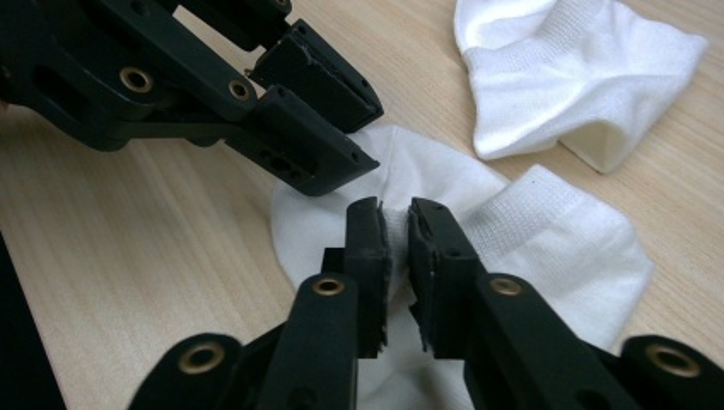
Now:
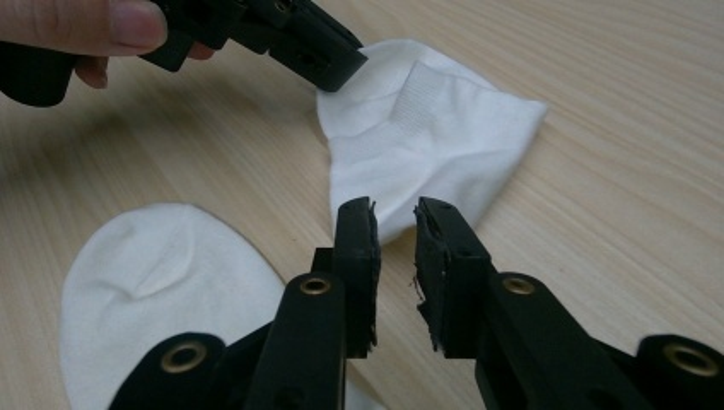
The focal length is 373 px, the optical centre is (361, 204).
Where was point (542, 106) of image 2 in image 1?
[705, 41]
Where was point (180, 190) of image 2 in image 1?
hidden
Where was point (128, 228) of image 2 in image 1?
hidden
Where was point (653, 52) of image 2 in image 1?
out of view
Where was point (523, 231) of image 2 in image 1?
[682, 165]
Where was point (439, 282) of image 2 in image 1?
on the gripper
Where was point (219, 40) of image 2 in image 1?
moved
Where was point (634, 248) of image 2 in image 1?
out of view
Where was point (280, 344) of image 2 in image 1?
on the gripper
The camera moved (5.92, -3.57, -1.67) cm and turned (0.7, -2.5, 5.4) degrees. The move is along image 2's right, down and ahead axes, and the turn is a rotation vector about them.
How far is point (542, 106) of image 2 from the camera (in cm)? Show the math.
Match in image 1: (705, 41)
Lens distortion: small
With the camera's turn undone = (705, 41) rotated by (-0.7, 2.5, -5.4) degrees = (717, 6)
Shift in x = 717 − 542 = 175 px
Pixels from centre = 717 − 361 = 356 px
Depth = (focal length × move right − pixels from centre × move ahead) / shift = (373 × 5.92 − 356 × (-1.67)) / 175 = (2208.16 − (-594.52)) / 175 = 2802.68 / 175 = 16.0 cm
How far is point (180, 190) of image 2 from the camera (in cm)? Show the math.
Match in image 1: hidden, so can't triangulate
Estimated depth ≈ 17.2 cm
